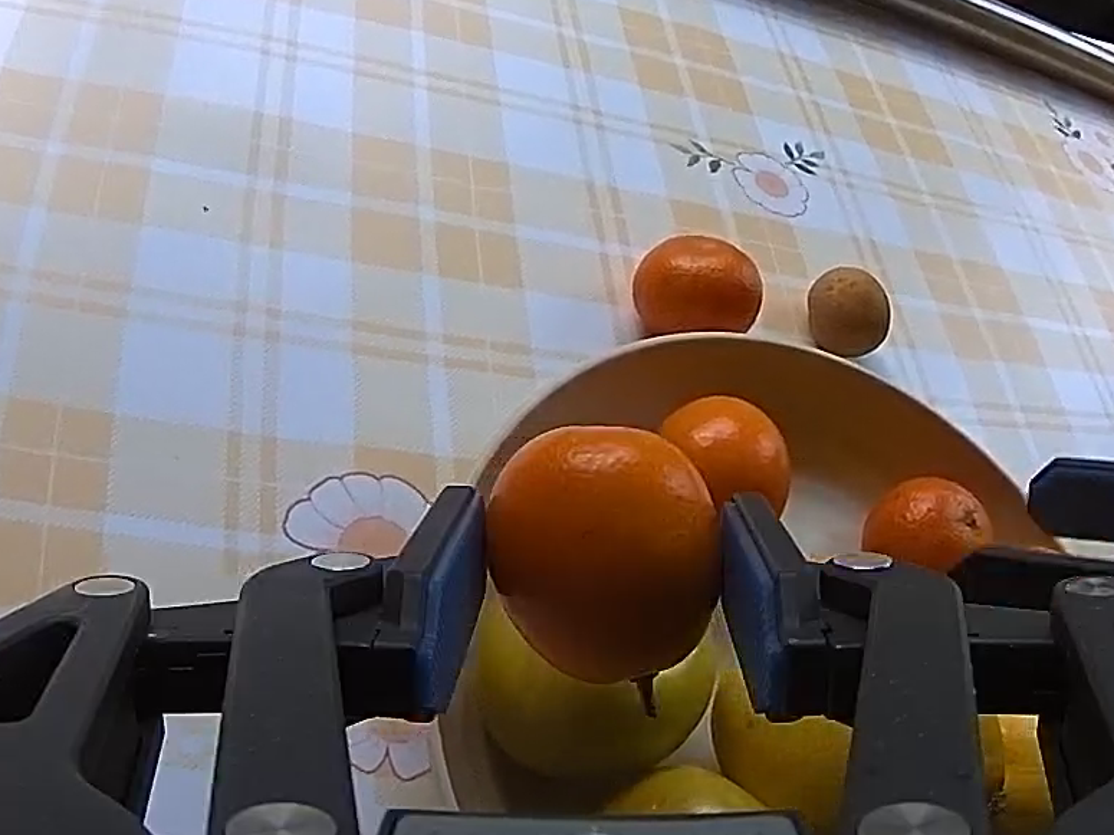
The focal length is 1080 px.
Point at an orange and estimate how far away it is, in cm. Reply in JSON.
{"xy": [604, 531], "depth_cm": 13.5}
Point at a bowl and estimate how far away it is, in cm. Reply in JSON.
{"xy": [860, 433], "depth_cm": 28.9}
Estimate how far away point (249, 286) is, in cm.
25.5
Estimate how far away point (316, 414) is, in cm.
24.1
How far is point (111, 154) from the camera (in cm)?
26.1
